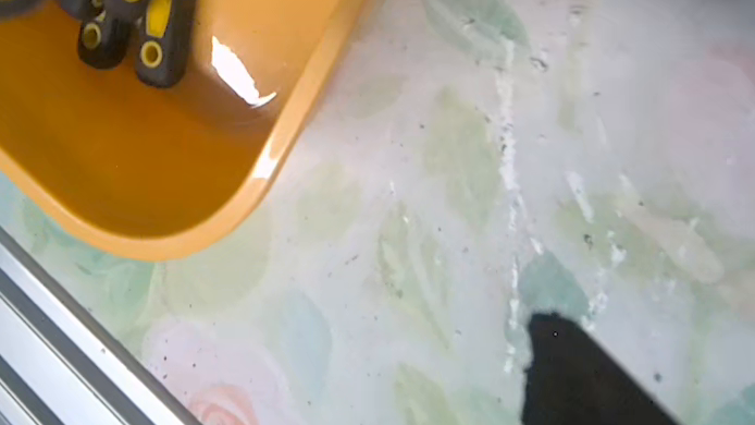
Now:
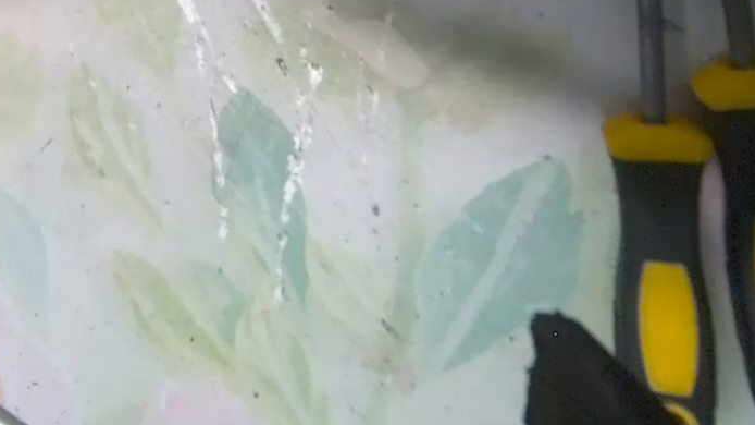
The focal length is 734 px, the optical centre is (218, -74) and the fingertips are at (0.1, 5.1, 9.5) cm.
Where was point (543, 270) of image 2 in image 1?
out of view
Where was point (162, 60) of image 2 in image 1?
[476, 214]
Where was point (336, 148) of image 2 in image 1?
[628, 318]
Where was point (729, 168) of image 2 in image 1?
out of view
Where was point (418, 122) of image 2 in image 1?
[708, 312]
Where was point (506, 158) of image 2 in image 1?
out of view
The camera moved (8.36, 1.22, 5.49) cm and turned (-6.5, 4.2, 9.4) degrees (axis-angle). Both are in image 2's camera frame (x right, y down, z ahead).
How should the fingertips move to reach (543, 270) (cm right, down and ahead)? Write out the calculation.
Match in image 1: out of view, so can't triangulate
Depth by eye ≈ 14.9 cm
Right of the camera ≈ 6.6 cm
Down from the camera ≈ 6.5 cm
From the fingertips = (right, down, depth) - fingertips = (6.6, 6.5, 14.9) - (0.1, 5.1, 9.5) = (6.5, 1.4, 5.4) cm
If I closed now, would that point be between the fingertips? no
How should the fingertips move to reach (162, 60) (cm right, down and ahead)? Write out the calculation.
Match in image 1: (476, 214)
Lens distortion: small
Without the rotation = (476, 214) rotated by (6.5, -4.2, -9.4) degrees = (444, 78)
Shift in x = 444 - 162 = 282 px
Pixels from centre = 444 - 218 = 226 px
Depth = (focal length * move right - pixels from centre * move ahead) / shift = (734 * 8.36 - 226 * 5.49) / 282 = (6136.24 - 1240.74) / 282 = 4895.5 / 282 = 17.4 cm
Right of the camera ≈ -1.3 cm
Down from the camera ≈ 3.0 cm
From the fingertips = (right, down, depth) - fingertips = (-1.3, 3.0, 17.4) - (0.1, 5.1, 9.5) = (-1.4, -2.1, 7.9) cm
If I closed now, would that point be between the fingertips? no
